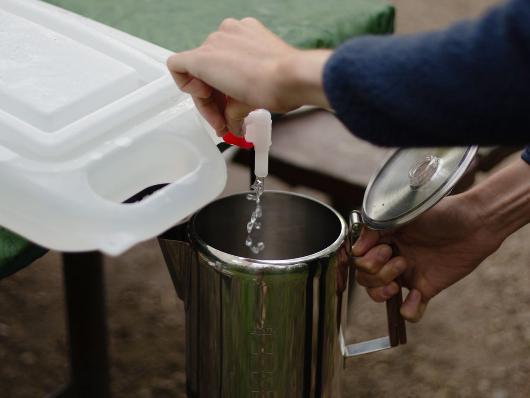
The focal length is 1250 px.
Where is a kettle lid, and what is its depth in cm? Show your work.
Location: (413, 183)
Edge pixels: (363, 216), (476, 147)
Size in pixels = sqrt((476 - 363)^2 + (216 - 147)^2) = 132 px
Real size ≈ 10.7 cm
Depth = focal length * real size / size in pixels = 1250 * 10.7 / 132 = 101.3 cm
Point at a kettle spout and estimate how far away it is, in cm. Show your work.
Location: (177, 256)
Edge pixels: (173, 227), (182, 300)
Size in pixels = sqrt((182 - 173)^2 + (300 - 227)^2) = 74 px
Real size ≈ 5.8 cm
Depth = focal length * real size / size in pixels = 1250 * 5.8 / 74 = 98.0 cm
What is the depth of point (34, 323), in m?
1.59
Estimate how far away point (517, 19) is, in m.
0.81
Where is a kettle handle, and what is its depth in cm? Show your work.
Location: (391, 304)
Edge pixels: (356, 210), (388, 347)
Size in pixels = sqrt((388 - 356)^2 + (347 - 210)^2) = 141 px
Real size ≈ 11.7 cm
Depth = focal length * real size / size in pixels = 1250 * 11.7 / 141 = 103.7 cm
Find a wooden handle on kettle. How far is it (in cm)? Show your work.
Location: (395, 313)
Edge pixels: (393, 245), (394, 347)
Size in pixels = sqrt((394 - 393)^2 + (347 - 245)^2) = 102 px
Real size ≈ 8.6 cm
Depth = focal length * real size / size in pixels = 1250 * 8.6 / 102 = 105.4 cm
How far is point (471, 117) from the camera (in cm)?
83.4
